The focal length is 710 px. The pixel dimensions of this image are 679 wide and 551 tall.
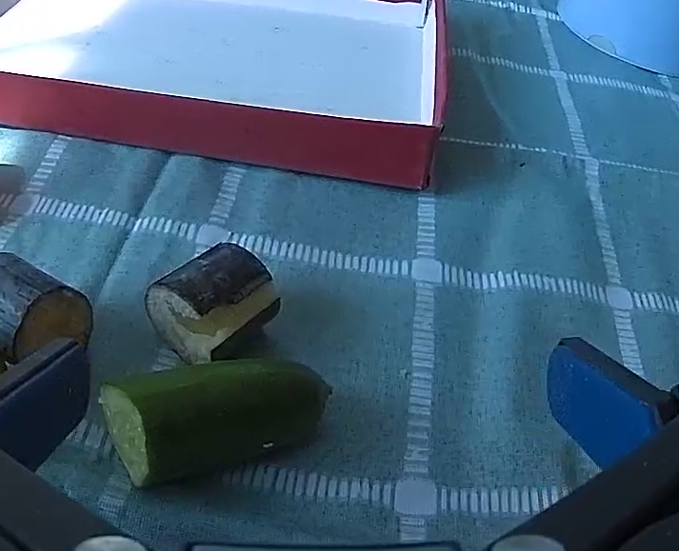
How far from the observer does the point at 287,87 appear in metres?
0.382

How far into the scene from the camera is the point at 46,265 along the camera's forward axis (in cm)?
26.9

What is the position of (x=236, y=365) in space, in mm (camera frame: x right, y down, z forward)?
(-31, 28, 218)

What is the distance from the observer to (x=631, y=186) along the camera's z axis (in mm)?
356

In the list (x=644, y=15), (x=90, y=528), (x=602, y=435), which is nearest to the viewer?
(x=90, y=528)

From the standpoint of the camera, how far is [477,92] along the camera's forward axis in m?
0.407

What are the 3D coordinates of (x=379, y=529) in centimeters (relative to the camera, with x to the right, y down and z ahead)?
(1.2, 7.9, 21.0)

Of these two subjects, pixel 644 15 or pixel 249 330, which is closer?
pixel 249 330

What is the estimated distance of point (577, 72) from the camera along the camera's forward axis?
0.449 m

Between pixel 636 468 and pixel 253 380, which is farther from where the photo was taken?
pixel 253 380

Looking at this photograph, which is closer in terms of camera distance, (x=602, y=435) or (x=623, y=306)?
(x=602, y=435)

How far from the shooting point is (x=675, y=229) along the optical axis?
0.335 metres

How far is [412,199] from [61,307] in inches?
6.67

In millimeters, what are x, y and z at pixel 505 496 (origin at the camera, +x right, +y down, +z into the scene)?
(54, 73, 221)

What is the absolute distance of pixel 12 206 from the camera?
0.289 metres

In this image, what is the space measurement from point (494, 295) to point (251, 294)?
0.345 feet

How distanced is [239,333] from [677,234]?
228 millimetres

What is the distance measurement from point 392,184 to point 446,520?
16.5 cm

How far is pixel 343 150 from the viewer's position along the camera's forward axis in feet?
1.033

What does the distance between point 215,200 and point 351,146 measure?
0.213 feet

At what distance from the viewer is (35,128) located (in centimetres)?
32.4

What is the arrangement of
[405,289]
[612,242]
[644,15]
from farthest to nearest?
[644,15] > [612,242] > [405,289]

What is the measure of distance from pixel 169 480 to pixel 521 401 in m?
0.125
